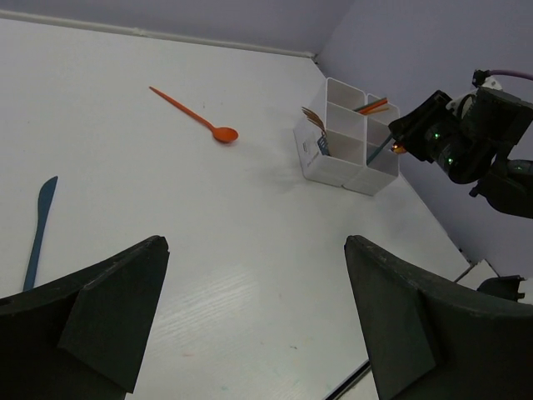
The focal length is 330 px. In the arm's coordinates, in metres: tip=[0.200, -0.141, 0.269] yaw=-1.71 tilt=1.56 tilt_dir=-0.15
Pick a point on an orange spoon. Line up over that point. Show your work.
Orange spoon: at (226, 135)
Spot straight below the gripper: (148, 363)
Offset right in the image ≈ 0.051 m
Offset up in the image ≈ 0.371 m
Image right, in the arm's axes = (cos(yaw), sin(yaw)) = (cos(-1.71), sin(-1.71)) = (-0.139, -0.990)
Image up, in the arm's axes = (-sin(yaw), cos(yaw)) = (0.990, -0.139)
Move = offset right * image right + offset up * image up = 0.051 * (-0.139, -0.990) + 0.371 * (0.990, -0.139) = (0.360, -0.102) m
Goal = tip + move = (0.200, -0.141) + (0.360, -0.102) = (0.560, -0.243) m
Distance to move = sqrt(0.360^2 + (-0.102)^2) = 0.374 m
Lined up already (within 0.02 m)? 0.374 >= 0.02, so no
